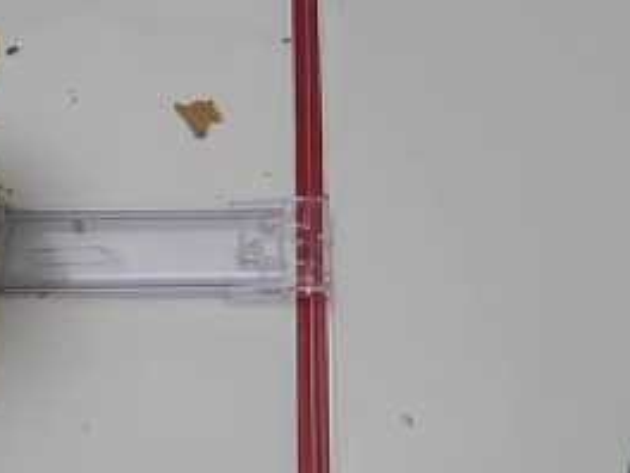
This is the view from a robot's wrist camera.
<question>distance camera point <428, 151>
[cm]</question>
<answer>43.5 centimeters</answer>
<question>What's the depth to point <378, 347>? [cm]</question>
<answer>38.7 centimeters</answer>
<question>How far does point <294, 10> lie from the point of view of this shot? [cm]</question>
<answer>47.8 centimeters</answer>
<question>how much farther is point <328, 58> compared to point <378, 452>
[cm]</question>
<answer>9.8 centimeters</answer>
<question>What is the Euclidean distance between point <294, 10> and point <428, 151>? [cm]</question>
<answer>9.1 centimeters</answer>
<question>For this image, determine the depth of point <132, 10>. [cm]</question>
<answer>47.8 centimeters</answer>
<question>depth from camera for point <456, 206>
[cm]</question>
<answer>42.1 centimeters</answer>
